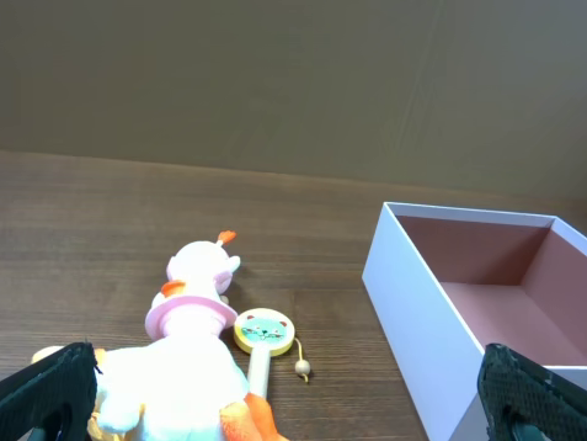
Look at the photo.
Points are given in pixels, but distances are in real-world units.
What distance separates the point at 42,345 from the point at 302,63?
45.3 centimeters
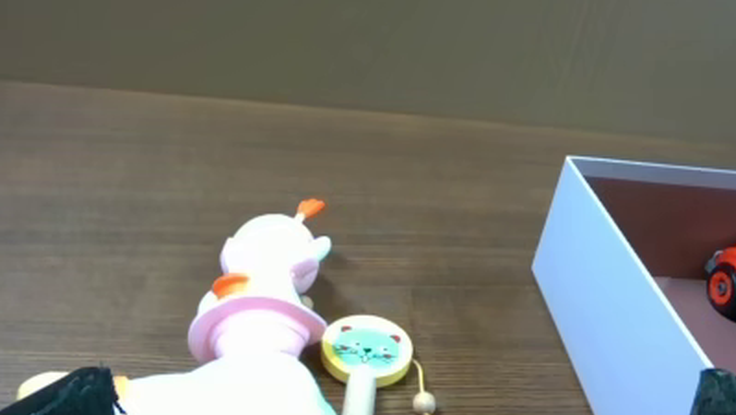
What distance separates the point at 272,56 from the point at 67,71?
19.8 centimeters
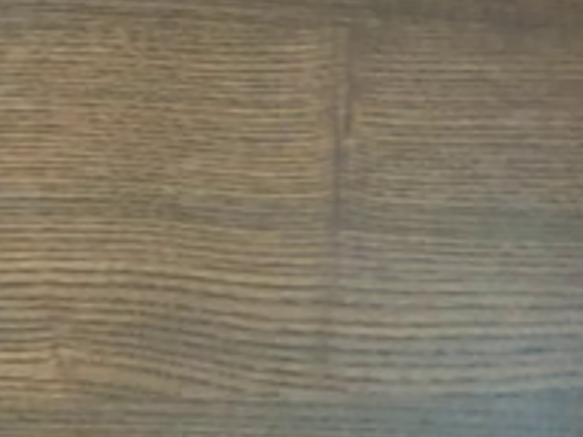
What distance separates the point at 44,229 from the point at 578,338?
15.2 centimeters
